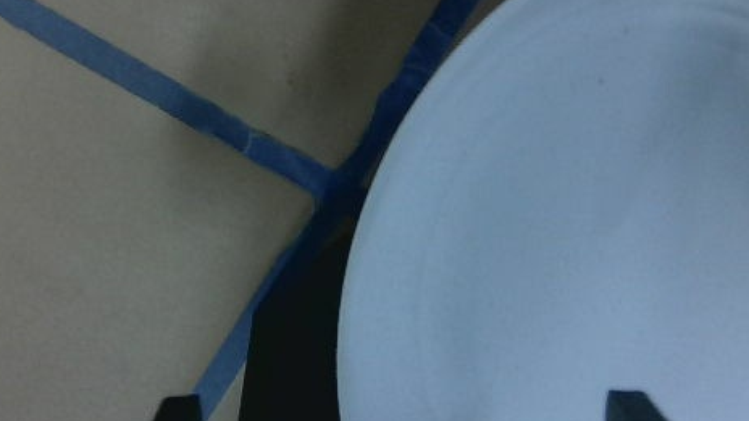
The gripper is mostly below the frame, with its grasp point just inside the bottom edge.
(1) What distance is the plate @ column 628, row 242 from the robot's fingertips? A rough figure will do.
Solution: 9 centimeters
